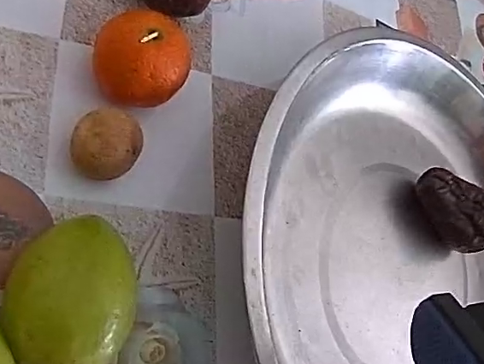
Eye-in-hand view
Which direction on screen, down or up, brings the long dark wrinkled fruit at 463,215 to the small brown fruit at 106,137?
up

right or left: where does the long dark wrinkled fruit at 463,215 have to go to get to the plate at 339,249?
left

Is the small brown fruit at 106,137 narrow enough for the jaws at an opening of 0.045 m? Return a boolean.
true

